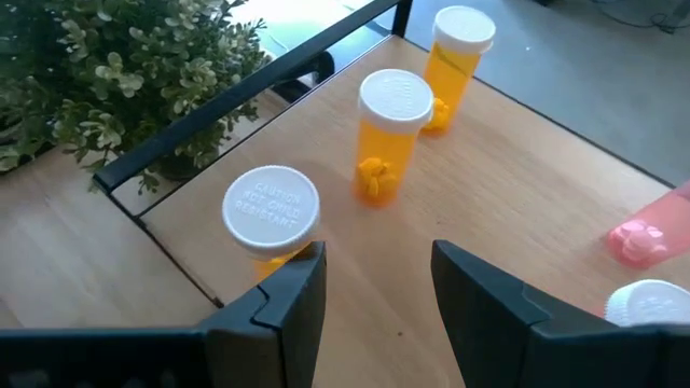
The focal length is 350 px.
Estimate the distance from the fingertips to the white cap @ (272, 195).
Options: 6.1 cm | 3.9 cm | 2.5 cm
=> 3.9 cm
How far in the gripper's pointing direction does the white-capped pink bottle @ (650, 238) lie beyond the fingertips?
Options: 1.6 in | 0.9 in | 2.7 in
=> 1.6 in
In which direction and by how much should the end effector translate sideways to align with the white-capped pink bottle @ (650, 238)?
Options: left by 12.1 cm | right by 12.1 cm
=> right by 12.1 cm
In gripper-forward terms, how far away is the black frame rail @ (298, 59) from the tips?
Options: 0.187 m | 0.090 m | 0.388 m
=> 0.090 m
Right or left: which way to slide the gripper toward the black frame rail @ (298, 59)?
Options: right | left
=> left
